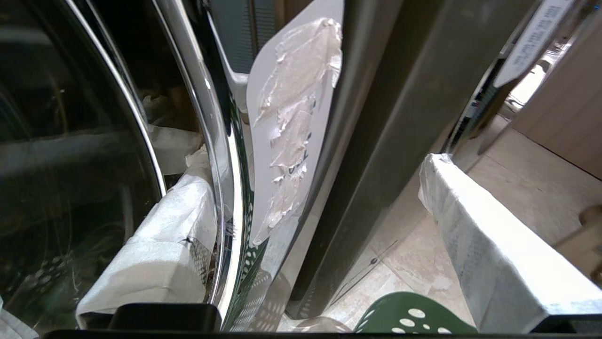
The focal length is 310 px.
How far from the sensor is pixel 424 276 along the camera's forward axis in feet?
2.548

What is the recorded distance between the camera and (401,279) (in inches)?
29.90

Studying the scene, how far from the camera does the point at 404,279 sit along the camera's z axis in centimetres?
76.1

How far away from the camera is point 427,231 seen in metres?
0.887
